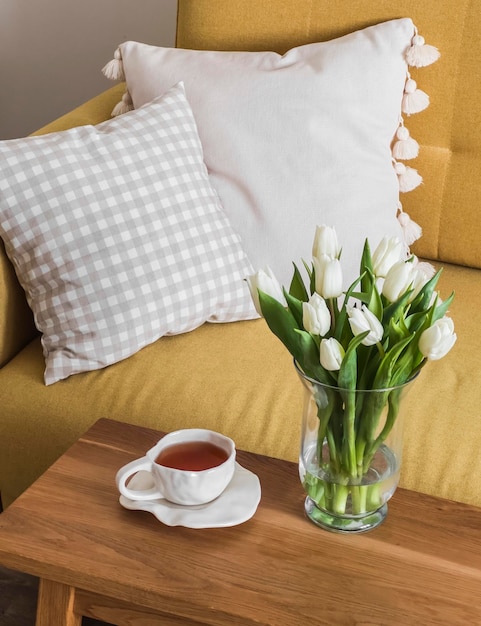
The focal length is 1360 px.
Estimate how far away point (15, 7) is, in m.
2.839
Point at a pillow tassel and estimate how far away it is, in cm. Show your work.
Pixel: (414, 98)
Opposite edges: (411, 78), (415, 112)
Apparent span = √((415 − 411)² + (112 − 78)²) = 34 px
Physical span ≈ 5.4 cm
Distance from the camera = focal length × physical span / apparent span = 1360 × 5.4 / 34 = 216.0 cm
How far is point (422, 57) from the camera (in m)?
2.102
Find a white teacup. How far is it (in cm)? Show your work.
Pixel: (185, 469)
Opposite edges: (117, 485), (235, 454)
Apparent span = √((235 − 117)² + (485 − 454)²) = 122 px
Physical span ≈ 13.7 cm
Distance from the camera = focal length × physical span / apparent span = 1360 × 13.7 / 122 = 152.7 cm
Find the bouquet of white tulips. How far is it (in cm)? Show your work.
Pixel: (357, 336)
Opposite edges: (331, 228), (341, 512)
Apparent span = √((341 − 331)² + (512 − 228)²) = 284 px
Physical span ≈ 30.2 cm
Distance from the camera = focal length × physical span / apparent span = 1360 × 30.2 / 284 = 144.6 cm
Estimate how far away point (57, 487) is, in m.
1.577
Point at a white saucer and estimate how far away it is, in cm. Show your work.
Pixel: (202, 513)
Opposite edges: (122, 505), (259, 501)
Apparent span = √((259 − 122)² + (505 − 501)²) = 137 px
Physical span ≈ 15.4 cm
Distance from the camera = focal length × physical span / apparent span = 1360 × 15.4 / 137 = 152.9 cm
